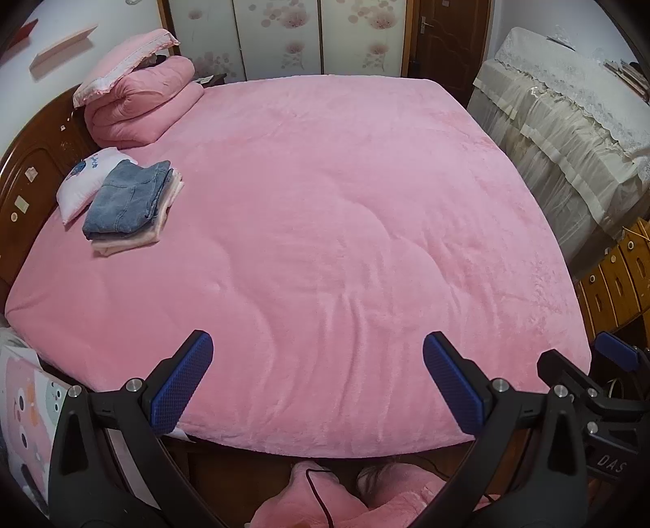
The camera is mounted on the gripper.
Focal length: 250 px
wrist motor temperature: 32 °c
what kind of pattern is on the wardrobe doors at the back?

they have a floral pattern on a pale background.

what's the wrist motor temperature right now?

the wrist motor is at 32 °c.

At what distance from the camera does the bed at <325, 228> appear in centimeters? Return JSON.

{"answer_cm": 58.9}

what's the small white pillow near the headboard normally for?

resting your head on

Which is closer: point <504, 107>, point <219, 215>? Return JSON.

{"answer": "point <219, 215>"}

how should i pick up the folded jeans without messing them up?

slide under the whole stack and lift it level so the folds stay in place.

